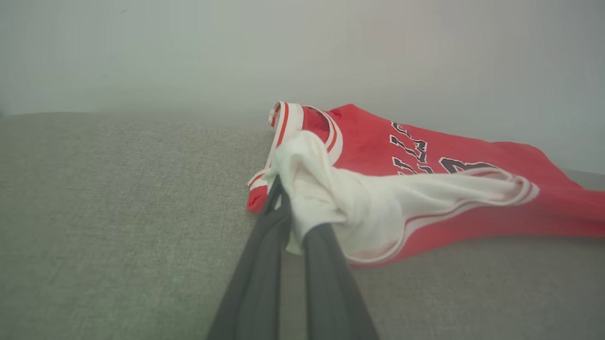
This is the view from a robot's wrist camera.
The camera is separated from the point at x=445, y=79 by 39.0 centimeters.
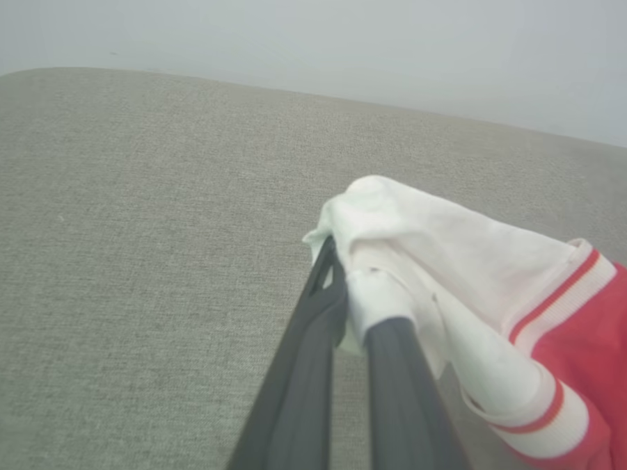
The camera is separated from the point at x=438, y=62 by 56.2 centimeters.
